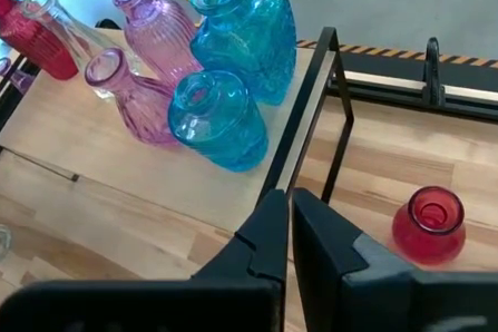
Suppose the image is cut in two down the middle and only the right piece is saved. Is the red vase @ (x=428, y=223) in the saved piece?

yes

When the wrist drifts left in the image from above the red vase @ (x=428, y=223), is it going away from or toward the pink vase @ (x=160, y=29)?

toward

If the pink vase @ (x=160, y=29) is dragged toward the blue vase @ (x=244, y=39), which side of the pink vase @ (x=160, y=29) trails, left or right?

left

